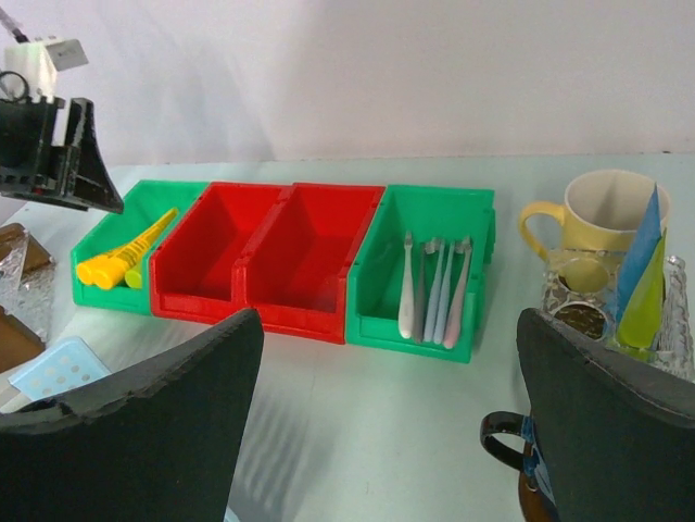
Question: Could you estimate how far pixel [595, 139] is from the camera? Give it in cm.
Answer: 61.4

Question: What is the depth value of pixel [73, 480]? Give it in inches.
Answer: 2.6

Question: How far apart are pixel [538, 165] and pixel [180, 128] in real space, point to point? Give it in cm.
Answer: 58.7

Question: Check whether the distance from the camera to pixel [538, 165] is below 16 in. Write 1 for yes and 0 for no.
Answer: 0

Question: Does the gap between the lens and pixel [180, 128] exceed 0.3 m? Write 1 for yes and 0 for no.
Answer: 1

